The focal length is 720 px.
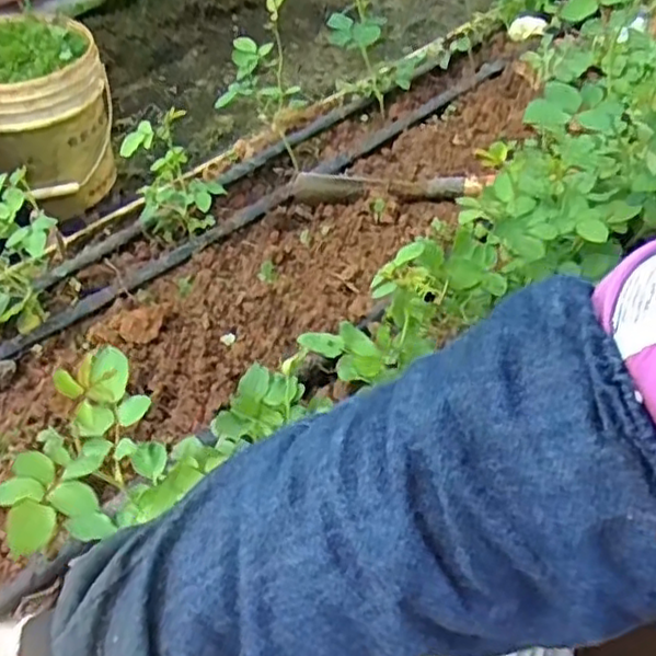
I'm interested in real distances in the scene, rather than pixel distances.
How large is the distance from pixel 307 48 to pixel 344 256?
149.3 cm

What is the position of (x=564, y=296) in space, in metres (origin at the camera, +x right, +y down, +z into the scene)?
(0.080, -0.011, 0.248)

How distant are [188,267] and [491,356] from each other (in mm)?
492

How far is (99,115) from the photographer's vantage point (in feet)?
4.467

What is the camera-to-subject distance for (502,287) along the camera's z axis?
1.809 ft

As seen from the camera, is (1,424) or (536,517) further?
(1,424)

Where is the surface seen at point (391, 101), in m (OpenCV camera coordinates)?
(0.080, -0.287, 0.914)

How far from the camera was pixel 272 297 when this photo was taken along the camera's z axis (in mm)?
641

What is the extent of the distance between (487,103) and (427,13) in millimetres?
1260

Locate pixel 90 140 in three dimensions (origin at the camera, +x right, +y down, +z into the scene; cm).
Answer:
(-45.2, -35.6, 135.5)

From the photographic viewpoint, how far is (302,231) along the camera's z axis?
729 mm

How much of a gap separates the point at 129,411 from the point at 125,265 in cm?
35.1

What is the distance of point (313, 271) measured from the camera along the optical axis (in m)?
0.679

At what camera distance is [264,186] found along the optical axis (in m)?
0.835

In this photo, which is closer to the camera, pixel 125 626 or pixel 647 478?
pixel 647 478

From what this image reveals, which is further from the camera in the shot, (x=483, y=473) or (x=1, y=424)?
(x=1, y=424)

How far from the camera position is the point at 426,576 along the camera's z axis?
0.263 meters

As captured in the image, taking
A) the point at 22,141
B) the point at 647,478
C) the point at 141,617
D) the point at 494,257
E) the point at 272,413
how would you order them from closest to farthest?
1. the point at 647,478
2. the point at 141,617
3. the point at 272,413
4. the point at 494,257
5. the point at 22,141

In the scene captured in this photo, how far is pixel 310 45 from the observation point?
2.019m

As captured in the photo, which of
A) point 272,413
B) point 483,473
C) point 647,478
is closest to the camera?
point 647,478

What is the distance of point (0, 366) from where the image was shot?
0.599m

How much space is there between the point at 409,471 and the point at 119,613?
152 millimetres

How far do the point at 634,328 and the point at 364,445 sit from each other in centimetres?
10.3
